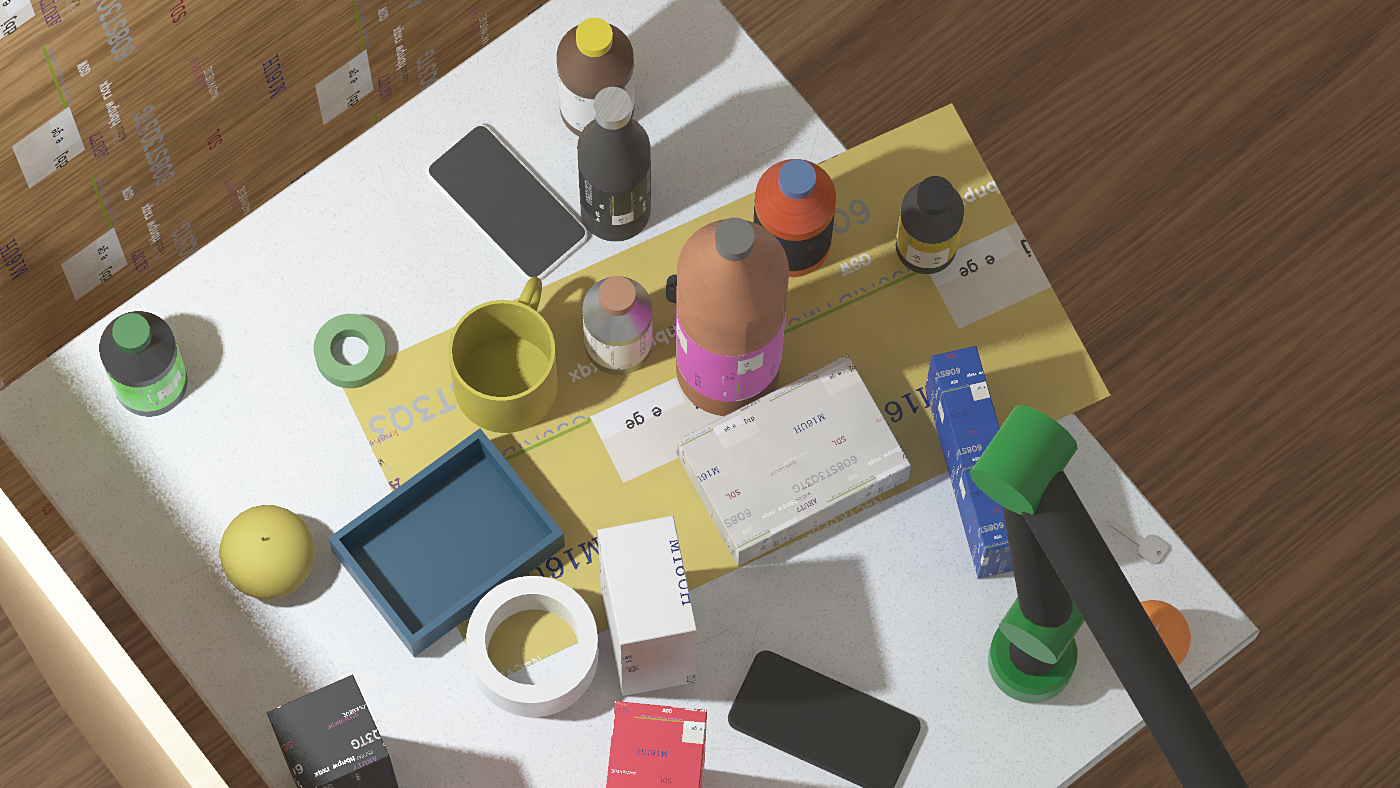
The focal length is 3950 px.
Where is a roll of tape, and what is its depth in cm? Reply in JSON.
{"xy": [344, 330], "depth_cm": 330.2}
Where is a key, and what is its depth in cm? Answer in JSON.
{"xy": [1144, 545], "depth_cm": 326.6}
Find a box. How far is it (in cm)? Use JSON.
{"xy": [963, 446], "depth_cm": 320.6}
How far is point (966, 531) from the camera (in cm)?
326.0
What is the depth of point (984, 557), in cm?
319.6
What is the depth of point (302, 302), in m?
3.330
